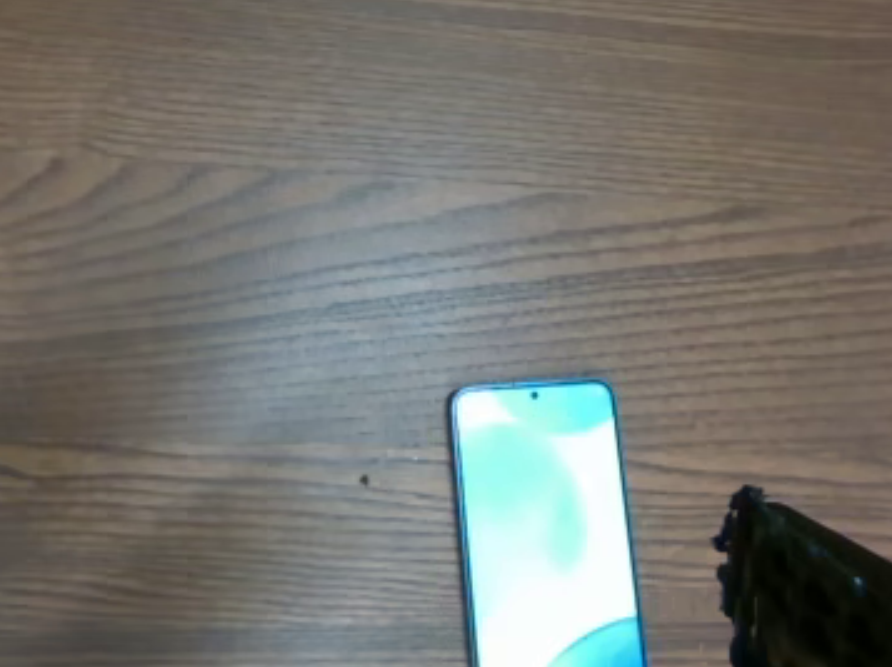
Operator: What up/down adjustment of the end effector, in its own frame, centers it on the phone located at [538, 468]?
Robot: down 0.166 m
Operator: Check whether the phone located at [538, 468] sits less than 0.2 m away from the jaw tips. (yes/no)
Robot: no
